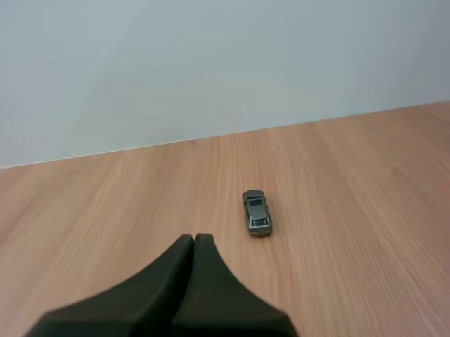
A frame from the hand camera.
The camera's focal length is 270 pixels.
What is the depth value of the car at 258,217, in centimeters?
27.8

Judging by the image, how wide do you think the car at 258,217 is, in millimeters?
25

